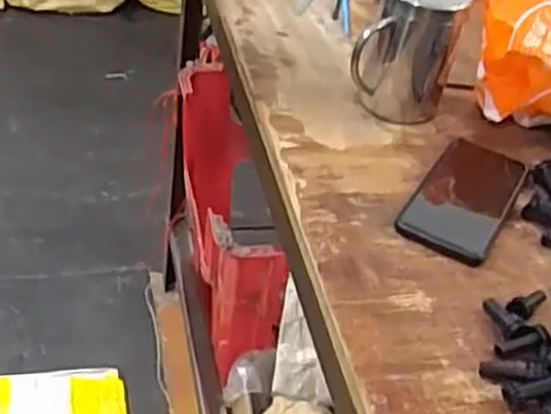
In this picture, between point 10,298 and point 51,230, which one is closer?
point 10,298

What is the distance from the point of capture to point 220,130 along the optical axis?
1.18 meters

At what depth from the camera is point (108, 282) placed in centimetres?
147.9

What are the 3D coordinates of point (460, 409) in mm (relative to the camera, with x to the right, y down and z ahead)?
(116, 127, 466)

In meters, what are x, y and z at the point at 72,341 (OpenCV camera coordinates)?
(-0.379, 0.251, 1.377)

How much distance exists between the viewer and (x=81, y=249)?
1.54 m

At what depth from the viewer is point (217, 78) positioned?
114.2 cm

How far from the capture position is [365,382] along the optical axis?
46.8 cm

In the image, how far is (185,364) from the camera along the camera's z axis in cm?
134.1

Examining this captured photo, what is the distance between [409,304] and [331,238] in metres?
0.08

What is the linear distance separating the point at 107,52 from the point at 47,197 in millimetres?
591

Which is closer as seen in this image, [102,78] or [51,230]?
[51,230]

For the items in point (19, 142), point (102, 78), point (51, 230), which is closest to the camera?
point (51, 230)

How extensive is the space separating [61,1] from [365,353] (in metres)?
2.01

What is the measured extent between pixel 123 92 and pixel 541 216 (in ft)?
5.02

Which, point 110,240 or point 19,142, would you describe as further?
point 19,142

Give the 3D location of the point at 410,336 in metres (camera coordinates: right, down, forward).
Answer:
(0.092, 0.088, 0.508)

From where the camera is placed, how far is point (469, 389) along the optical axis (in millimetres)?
481

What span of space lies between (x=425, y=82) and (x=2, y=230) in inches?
44.62

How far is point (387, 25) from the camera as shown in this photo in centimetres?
67.2

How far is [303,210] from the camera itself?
23.41 inches

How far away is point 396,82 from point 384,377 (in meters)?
0.34

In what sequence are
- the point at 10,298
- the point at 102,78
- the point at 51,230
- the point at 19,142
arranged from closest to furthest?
the point at 10,298 → the point at 51,230 → the point at 19,142 → the point at 102,78
